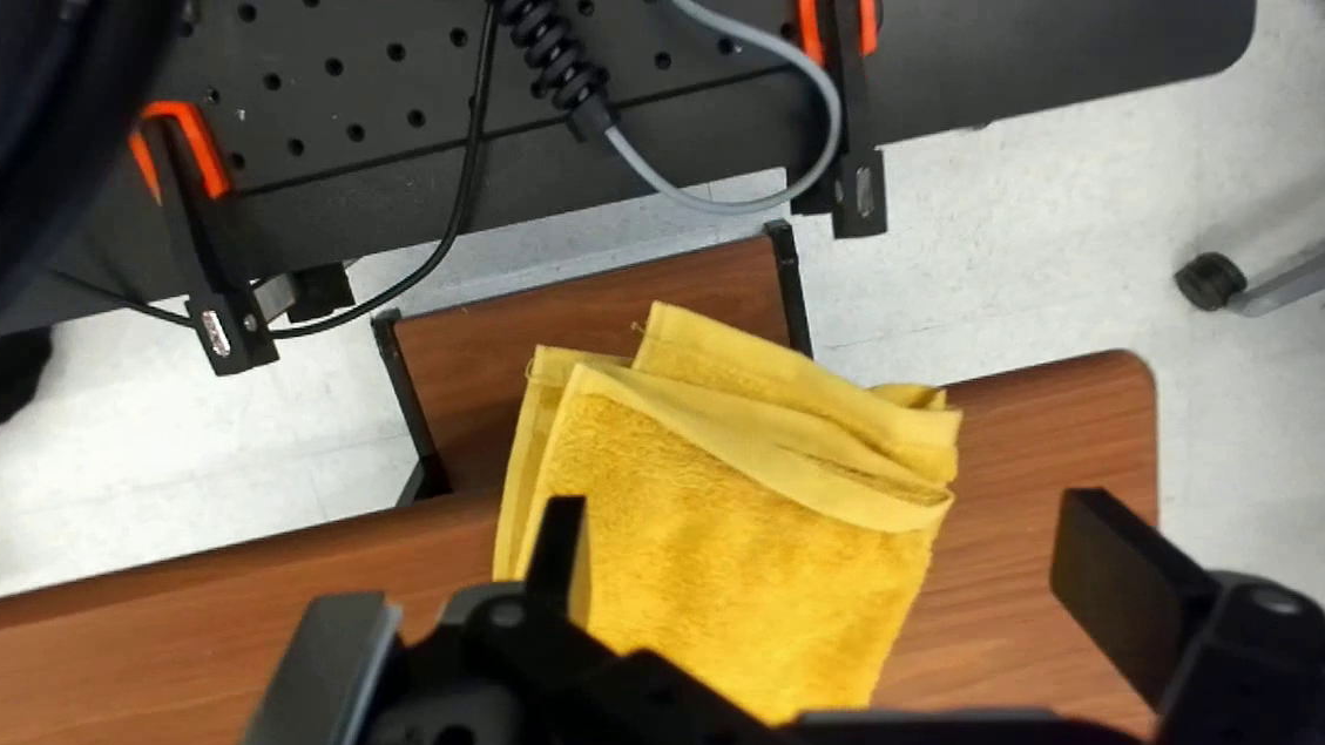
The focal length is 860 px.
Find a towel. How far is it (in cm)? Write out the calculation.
Pixel: (736, 575)
Edge pixels: (514, 447), (924, 578)
Apparent span = sqrt((924 - 514)**2 + (578 - 447)**2) = 430 px
Real span ~ 17.9 cm
Depth = focal length * real span / apparent span = 860 * 17.9 / 430 = 35.8 cm
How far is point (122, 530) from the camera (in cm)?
116.5
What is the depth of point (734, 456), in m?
0.328
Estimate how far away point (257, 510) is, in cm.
116.2
